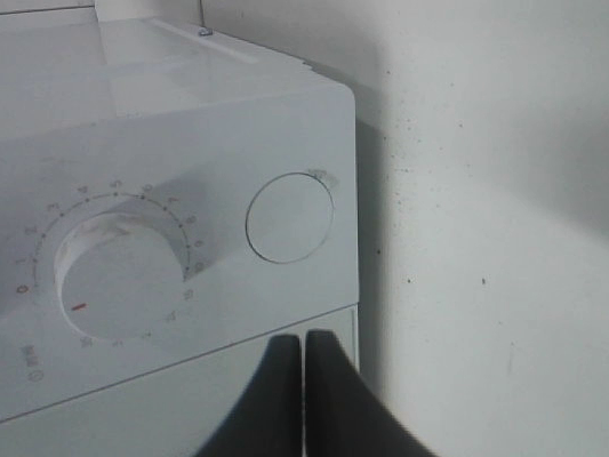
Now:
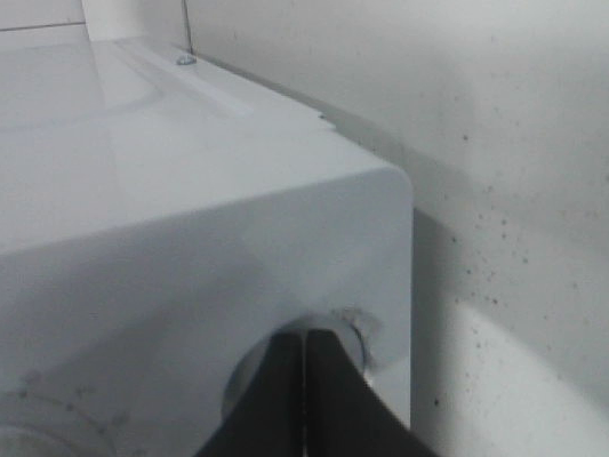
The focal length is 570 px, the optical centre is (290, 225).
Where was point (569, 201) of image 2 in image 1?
[437, 100]
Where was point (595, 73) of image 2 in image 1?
[446, 27]
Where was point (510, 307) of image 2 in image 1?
[413, 172]
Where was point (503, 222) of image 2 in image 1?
[409, 120]
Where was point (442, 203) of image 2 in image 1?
[378, 116]
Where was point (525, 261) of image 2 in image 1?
[419, 141]
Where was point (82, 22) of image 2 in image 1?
[91, 5]
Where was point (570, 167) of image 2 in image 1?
[437, 81]
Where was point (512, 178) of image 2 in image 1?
[412, 93]
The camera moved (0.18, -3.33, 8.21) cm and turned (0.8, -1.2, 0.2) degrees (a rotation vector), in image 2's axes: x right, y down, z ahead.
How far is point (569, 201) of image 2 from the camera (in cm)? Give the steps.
Same point in image 1: (437, 100)
Lens distortion: small
Corrected for the turn = (437, 100) rotated by (-0.8, 1.2, -0.2) degrees = (449, 107)
Shift in x = 449 − 569 = -120 px
Pixels from centre = 449 − 290 = 159 px
Depth = (focal length × move right − pixels from centre × move ahead) / shift = (570 × 0.18 − 159 × 8.21) / (-120) = (102.6 − 1305.39) / (-120) = -1202.79 / (-120) = 10.0 cm
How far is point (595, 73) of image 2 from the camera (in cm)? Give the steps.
Same point in image 1: (446, 27)
Lens distortion: small
Corrected for the turn = (446, 27) rotated by (-0.8, 1.2, -0.2) degrees = (457, 34)
Shift in x = 457 − 595 = -138 px
Pixels from centre = 457 − 290 = 167 px
Depth = (focal length × move right − pixels from centre × move ahead) / shift = (570 × 0.18 − 167 × 8.21) / (-138) = (102.6 − 1371.07) / (-138) = -1268.47 / (-138) = 9.2 cm
